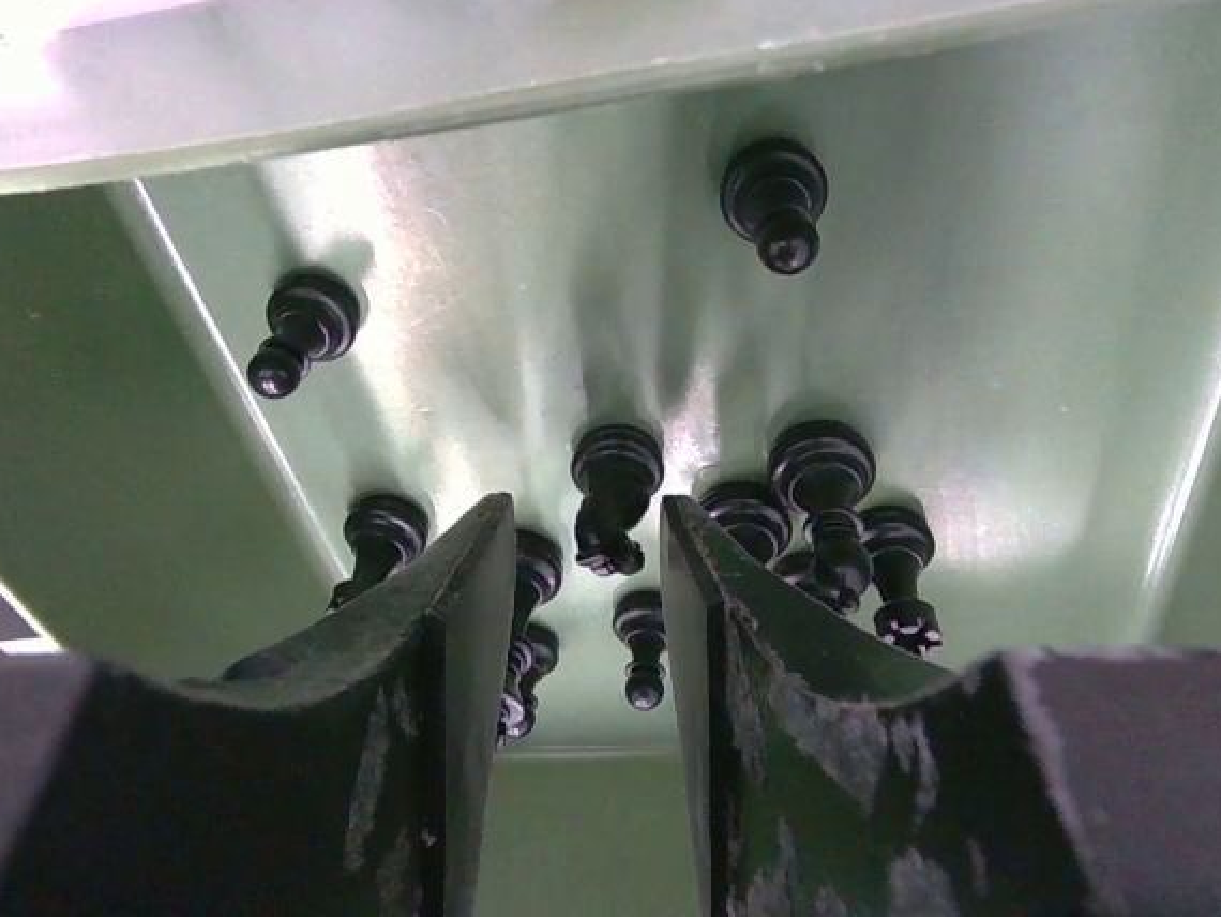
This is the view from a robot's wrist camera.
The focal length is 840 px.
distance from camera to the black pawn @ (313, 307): 0.14 m
